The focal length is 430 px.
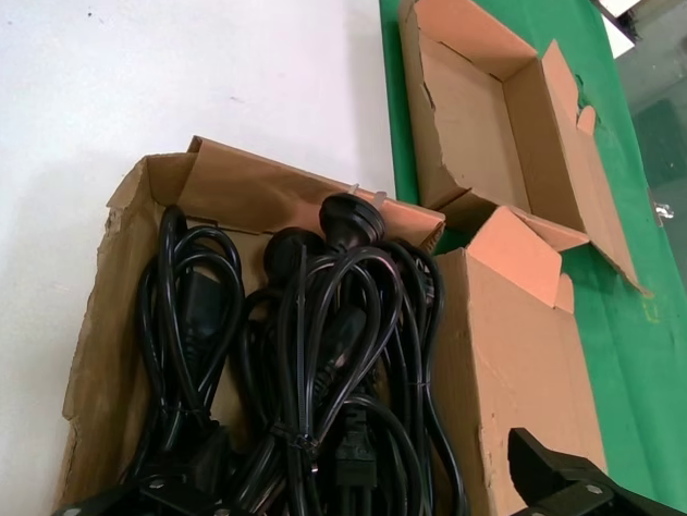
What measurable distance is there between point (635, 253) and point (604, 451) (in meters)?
0.325

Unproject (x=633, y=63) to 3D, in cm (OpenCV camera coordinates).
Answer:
(259.2, -173.9, 377.4)

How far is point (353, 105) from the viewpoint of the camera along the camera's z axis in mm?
367

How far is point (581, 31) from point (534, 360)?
753 mm

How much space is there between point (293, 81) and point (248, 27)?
52 mm

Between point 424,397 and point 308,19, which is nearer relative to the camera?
point 424,397

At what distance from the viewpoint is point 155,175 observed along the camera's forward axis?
214mm

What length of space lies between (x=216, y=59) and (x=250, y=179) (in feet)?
0.417

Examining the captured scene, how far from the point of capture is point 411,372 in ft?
0.822

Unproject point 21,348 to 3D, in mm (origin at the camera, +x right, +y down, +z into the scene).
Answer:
(-141, 40, 185)

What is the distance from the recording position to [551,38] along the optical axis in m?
0.696

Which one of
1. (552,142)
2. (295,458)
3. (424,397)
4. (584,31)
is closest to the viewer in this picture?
(295,458)

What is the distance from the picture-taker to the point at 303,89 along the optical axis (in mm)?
339

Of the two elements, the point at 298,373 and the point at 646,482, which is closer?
the point at 298,373

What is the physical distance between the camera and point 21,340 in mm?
186

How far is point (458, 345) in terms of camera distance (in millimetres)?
281

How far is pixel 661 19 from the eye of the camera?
180.79 inches

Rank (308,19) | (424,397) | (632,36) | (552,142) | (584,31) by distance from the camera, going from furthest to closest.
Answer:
(632,36) > (584,31) > (552,142) > (308,19) > (424,397)

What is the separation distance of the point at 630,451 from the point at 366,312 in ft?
1.289

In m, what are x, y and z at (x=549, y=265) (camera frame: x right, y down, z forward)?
(0.187, 0.007, 0.386)

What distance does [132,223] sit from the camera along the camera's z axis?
8.11 inches

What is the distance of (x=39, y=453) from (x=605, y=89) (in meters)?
0.924

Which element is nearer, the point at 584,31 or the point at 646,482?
the point at 646,482
